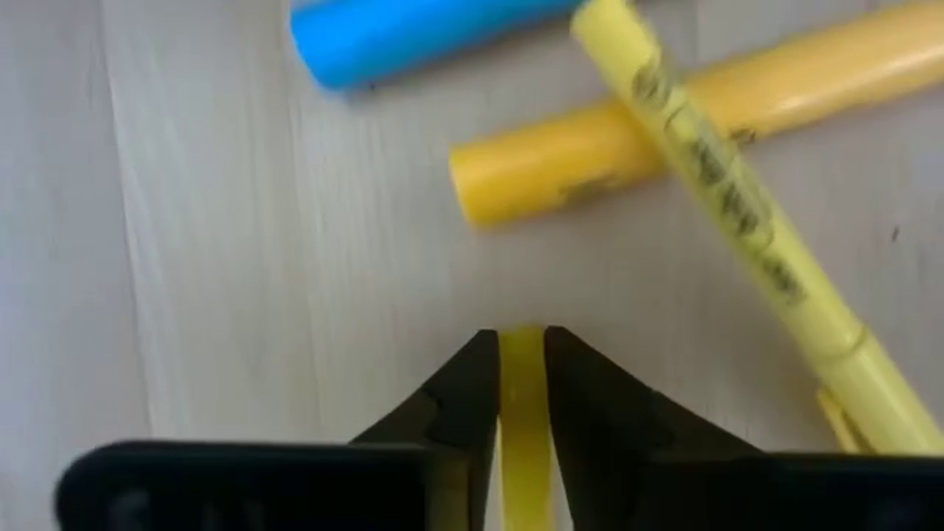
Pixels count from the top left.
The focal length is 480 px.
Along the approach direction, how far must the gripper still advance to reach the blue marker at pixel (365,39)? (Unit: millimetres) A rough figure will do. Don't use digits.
six millimetres
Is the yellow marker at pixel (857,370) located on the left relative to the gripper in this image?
no
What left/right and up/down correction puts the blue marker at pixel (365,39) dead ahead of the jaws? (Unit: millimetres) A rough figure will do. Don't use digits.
left by thirty-two millimetres; up by sixty-six millimetres
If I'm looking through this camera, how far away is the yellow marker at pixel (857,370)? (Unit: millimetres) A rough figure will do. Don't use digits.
eighty-six millimetres
